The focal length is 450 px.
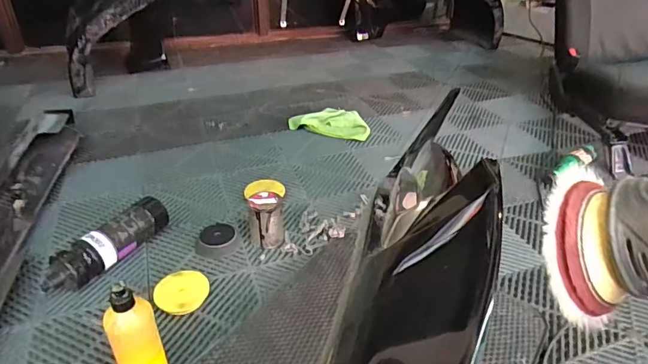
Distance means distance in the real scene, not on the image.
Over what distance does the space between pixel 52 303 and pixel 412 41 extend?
1.98 meters

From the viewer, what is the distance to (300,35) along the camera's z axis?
2329mm

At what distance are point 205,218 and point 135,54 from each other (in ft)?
3.93

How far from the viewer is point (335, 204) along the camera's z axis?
112.3 cm

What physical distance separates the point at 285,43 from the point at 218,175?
1.39 meters

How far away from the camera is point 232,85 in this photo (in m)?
1.77

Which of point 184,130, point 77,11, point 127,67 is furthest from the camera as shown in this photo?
point 127,67

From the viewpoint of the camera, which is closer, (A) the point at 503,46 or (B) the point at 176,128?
(B) the point at 176,128

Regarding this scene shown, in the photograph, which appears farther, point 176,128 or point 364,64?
point 364,64

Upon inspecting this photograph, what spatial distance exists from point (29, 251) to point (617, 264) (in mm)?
1042

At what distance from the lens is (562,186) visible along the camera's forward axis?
30.0 centimetres

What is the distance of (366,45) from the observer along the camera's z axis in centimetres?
223.7

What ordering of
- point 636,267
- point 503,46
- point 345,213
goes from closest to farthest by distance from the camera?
point 636,267, point 345,213, point 503,46

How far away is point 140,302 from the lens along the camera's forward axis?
622 mm

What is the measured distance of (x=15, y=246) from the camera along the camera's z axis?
958 mm

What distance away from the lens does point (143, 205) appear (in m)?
0.97

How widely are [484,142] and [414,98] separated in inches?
19.24

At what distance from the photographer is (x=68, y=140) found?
4.169 feet

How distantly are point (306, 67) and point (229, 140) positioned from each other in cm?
66.0

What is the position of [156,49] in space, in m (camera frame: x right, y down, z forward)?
(-0.730, -0.576, 1.961)

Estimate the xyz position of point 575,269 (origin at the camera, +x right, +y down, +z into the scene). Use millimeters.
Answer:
(157, 55, 281)

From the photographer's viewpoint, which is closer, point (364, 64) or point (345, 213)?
point (345, 213)

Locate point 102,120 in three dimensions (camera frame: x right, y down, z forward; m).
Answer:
(-0.755, -0.211, 1.534)
